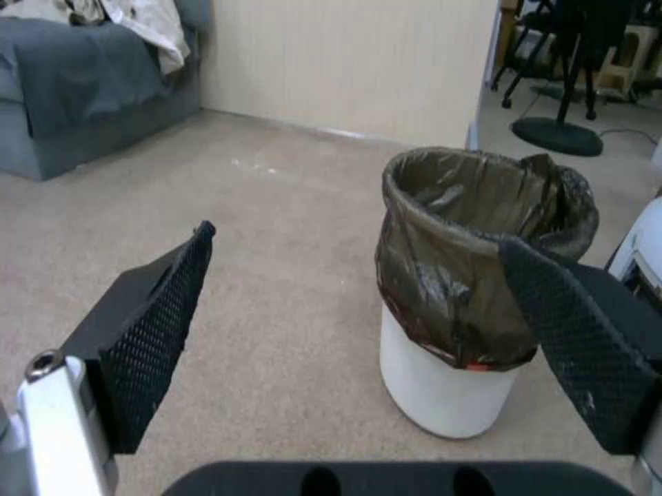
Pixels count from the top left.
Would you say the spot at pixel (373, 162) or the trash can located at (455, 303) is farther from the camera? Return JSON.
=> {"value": "spot at pixel (373, 162)"}
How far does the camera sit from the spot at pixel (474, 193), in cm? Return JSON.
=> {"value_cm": 53.3}
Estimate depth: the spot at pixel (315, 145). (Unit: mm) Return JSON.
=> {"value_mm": 1293}
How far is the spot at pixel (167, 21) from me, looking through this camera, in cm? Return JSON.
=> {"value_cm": 113.9}
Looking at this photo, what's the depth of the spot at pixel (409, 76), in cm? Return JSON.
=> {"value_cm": 130.4}
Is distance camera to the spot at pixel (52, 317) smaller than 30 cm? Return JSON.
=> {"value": false}
